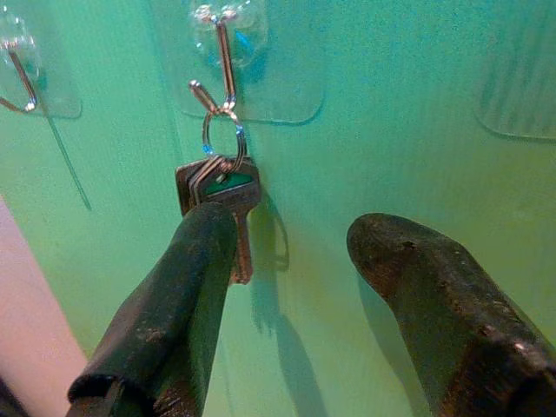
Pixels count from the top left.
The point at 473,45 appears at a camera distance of 7.3 centimetres.
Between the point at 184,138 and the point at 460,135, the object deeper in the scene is the point at 184,138.
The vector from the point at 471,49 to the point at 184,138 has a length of 8.8 centimetres.
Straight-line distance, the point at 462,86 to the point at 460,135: 1.1 centimetres.
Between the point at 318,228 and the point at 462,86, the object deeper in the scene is the point at 318,228.
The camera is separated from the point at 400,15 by 7.8 centimetres.
